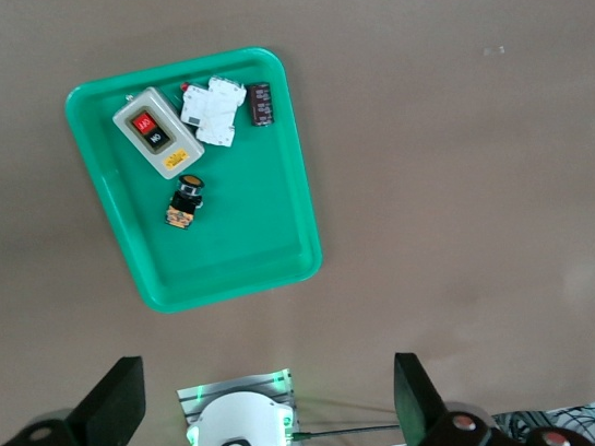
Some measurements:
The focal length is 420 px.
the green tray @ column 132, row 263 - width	27 cm
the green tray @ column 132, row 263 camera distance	58 cm
